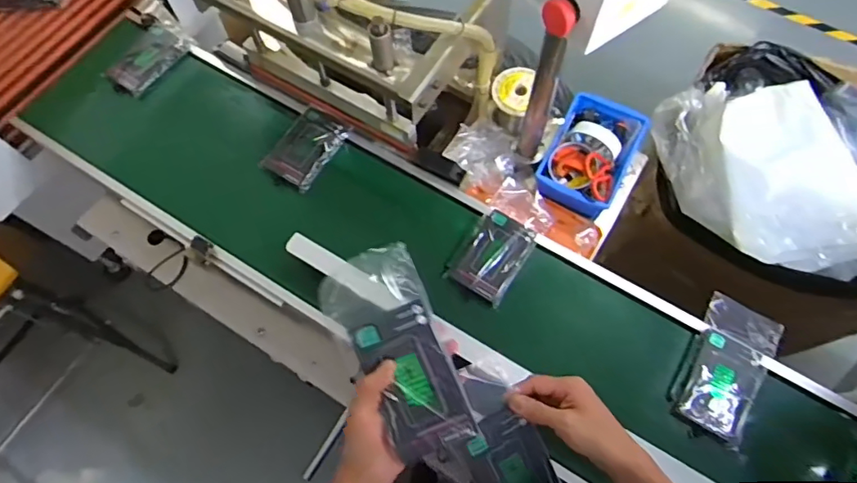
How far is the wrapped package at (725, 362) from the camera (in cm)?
75.7
